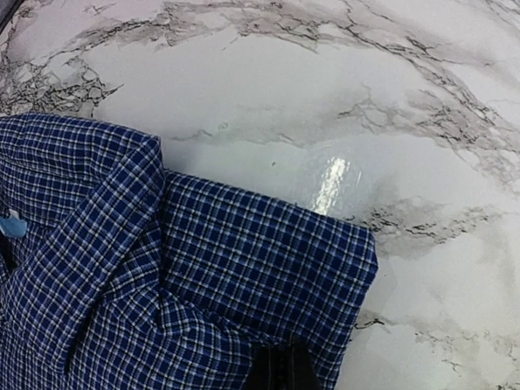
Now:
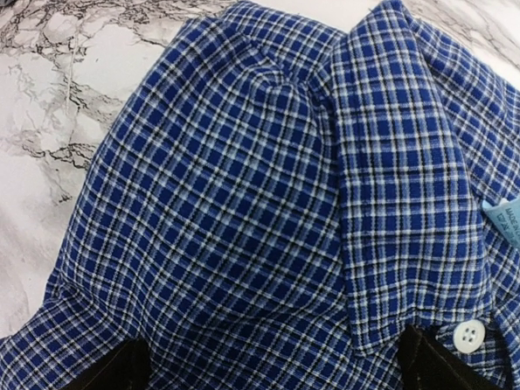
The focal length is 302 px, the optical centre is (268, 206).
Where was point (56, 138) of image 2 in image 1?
hidden
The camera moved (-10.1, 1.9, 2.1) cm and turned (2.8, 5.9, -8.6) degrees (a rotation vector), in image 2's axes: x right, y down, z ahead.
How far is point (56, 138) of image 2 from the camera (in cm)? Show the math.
In image 1: hidden, so can't triangulate
Depth by eye ≈ 12.1 cm
